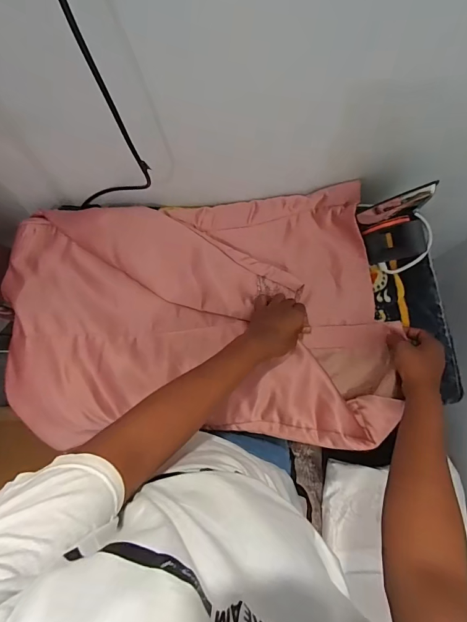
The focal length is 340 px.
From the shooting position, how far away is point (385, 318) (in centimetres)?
67.6

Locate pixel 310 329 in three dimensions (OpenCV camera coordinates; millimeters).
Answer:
(142, 32, 643)

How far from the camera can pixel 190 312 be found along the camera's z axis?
648 millimetres

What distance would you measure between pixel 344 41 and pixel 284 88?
0.095m

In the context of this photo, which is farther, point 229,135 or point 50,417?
point 50,417

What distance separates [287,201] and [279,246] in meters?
0.089

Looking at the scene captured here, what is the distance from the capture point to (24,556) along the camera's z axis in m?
0.248

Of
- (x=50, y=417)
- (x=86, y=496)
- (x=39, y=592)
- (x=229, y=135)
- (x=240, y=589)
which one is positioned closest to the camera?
(x=39, y=592)

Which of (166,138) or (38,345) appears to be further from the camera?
(38,345)

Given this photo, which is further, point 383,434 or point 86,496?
point 383,434

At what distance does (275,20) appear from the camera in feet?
1.454

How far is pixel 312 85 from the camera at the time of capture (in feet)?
1.528

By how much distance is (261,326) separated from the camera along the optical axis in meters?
0.555

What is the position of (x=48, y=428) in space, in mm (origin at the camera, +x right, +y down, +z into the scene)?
(-307, 193, 578)

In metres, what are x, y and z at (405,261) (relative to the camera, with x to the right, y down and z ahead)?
(0.345, -0.102, 0.694)

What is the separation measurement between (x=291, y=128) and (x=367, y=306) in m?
0.360

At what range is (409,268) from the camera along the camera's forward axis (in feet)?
2.286

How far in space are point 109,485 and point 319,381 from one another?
0.398 metres

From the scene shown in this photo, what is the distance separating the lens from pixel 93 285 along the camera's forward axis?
2.045 ft

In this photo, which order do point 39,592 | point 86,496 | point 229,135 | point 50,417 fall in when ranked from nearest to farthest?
1. point 39,592
2. point 86,496
3. point 229,135
4. point 50,417

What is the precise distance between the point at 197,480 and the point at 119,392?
248 mm

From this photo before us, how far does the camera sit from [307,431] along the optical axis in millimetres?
618

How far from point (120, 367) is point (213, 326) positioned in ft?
0.588
